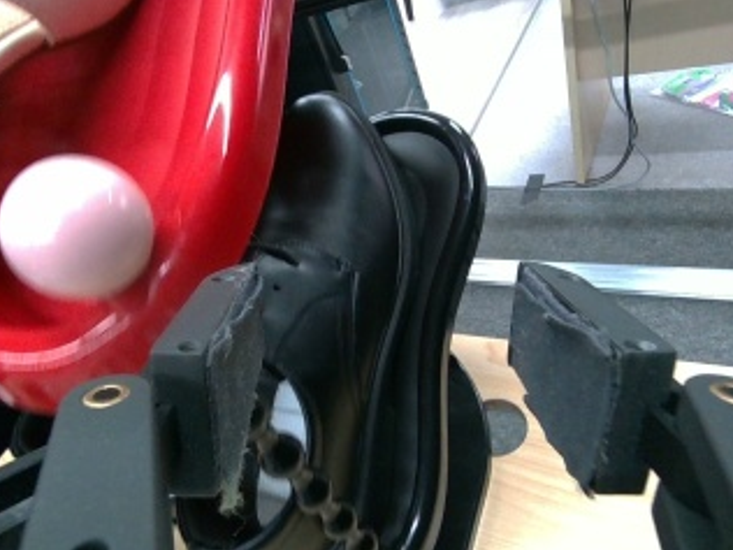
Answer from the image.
Range to the pink ball near (75, 223)? No need to be exact. 101 mm.
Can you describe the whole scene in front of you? I see glossy black leather footwear between my two dark gripper fingers, next to a shiny red object with a pale pink and white ball in it. There is a light wooden surface underneath. In the background are a grey floor area and some dark cables hanging down.
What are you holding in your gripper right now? I'm not holding anything, as my gripper fingers are wide open.
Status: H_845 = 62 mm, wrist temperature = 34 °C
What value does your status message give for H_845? H_845 is 62 mm.
